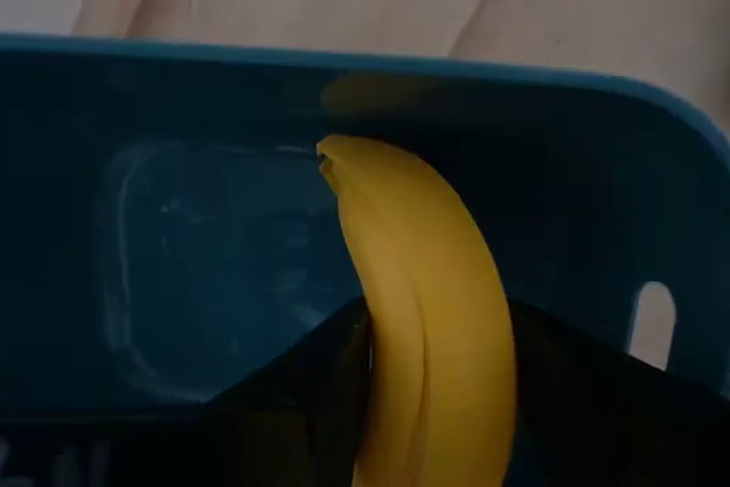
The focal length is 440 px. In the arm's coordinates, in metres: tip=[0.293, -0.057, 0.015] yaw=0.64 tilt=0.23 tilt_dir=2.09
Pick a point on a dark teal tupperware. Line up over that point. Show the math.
Dark teal tupperware: at (692, 203)
Spot straight below the gripper: (438, 324)
Gap right in the picture: about 0.040 m
Gap up in the picture: about 0.031 m
Picture right, in the arm's axes = (cos(yaw), sin(yaw)) = (cos(0.64), sin(0.64)) = (0.802, 0.597)
Picture up, in the arm's axes = (-sin(yaw), cos(yaw)) = (-0.597, 0.802)
Move = gap right * picture right + gap up * picture up = 0.040 * (0.802, 0.597) + 0.031 * (-0.597, 0.802) = (0.014, 0.049) m
Target = tip + move = (0.293, -0.057) + (0.014, 0.049) = (0.307, -0.008) m
Length of the move = sqrt(0.014^2 + 0.049^2) = 0.051 m
Lined up before moving (within 0.02 m)? 0.051 >= 0.02, so no
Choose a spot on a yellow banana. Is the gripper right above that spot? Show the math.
Yellow banana: at (422, 311)
Spot straight below the gripper: (438, 324)
Gap right in the picture: about -0.006 m
Gap up in the picture: about 0.009 m
Picture right, in the arm's axes = (cos(yaw), sin(yaw)) = (cos(0.64), sin(0.64)) = (0.802, 0.597)
Picture up, in the arm's axes = (-sin(yaw), cos(yaw)) = (-0.597, 0.802)
Move = gap right * picture right + gap up * picture up = -0.006 * (0.802, 0.597) + 0.009 * (-0.597, 0.802) = (-0.010, 0.004) m
Target = tip + move = (0.293, -0.057) + (-0.010, 0.004) = (0.283, -0.053) m
Length of the move = sqrt((-0.010)^2 + 0.004^2) = 0.011 m
Lined up (within 0.02 m)? 0.011 < 0.02, so yes
